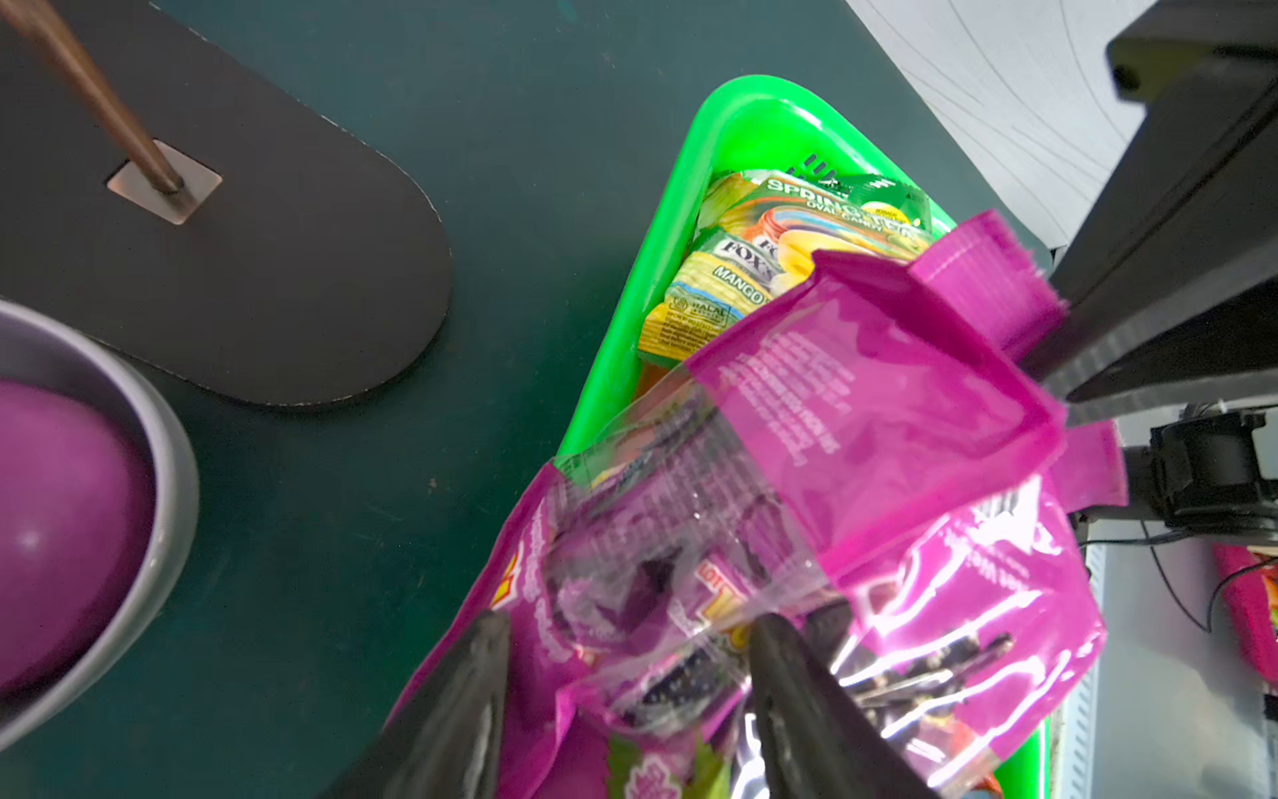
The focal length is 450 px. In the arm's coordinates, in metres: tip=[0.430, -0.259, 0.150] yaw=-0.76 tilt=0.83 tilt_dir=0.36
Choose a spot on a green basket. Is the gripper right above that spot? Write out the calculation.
Green basket: pixel (761, 126)
Where the gripper would land: (632, 640)
Gap right in the picture ≈ 0.093 m
Gap up in the picture ≈ 0.200 m
Picture right, in the arm's axes = (cos(yaw), sin(yaw)) = (cos(-0.76), sin(-0.76)) = (0.725, -0.689)
Picture up, in the arm's axes = (-sin(yaw), cos(yaw)) = (0.689, 0.725)
Move = gap right × picture right + gap up × picture up = 0.093 × (0.725, -0.689) + 0.200 × (0.689, 0.725) = (0.205, 0.081) m
Goal = tip + move = (0.430, -0.259) + (0.205, 0.081) = (0.635, -0.178) m
Distance to move = √(0.205² + 0.081²) = 0.220 m
Lined up (within 0.02 m)? 0.220 ≥ 0.02, so no
